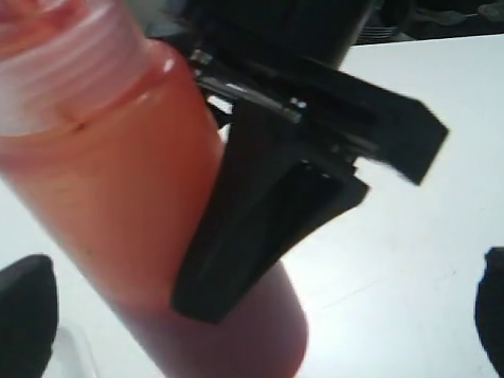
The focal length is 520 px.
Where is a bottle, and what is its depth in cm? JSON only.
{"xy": [102, 137], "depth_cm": 12.4}
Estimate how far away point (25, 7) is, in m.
0.12
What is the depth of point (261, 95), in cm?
14.3
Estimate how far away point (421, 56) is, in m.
0.57
